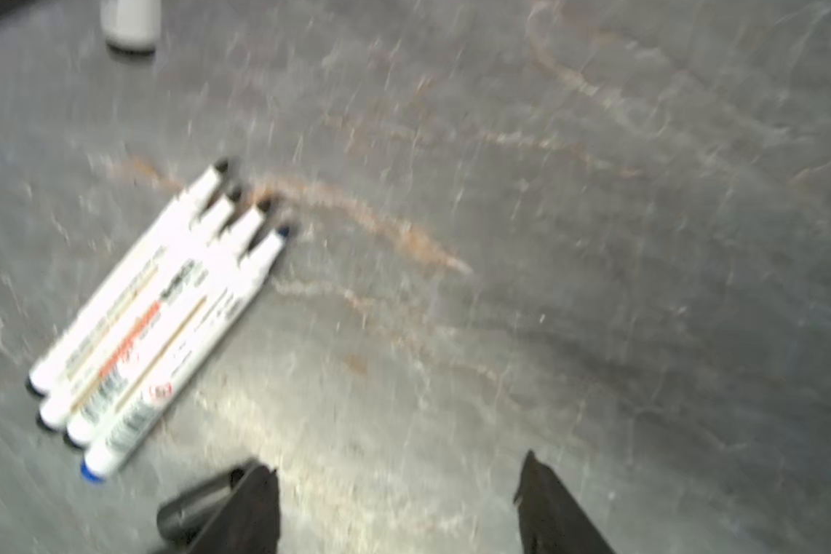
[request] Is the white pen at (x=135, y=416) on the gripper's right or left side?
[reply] Left.
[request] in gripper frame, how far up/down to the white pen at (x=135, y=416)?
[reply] Down 68 mm.
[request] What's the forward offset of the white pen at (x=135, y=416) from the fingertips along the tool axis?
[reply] 80 mm.
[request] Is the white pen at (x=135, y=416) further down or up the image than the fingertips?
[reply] Up.
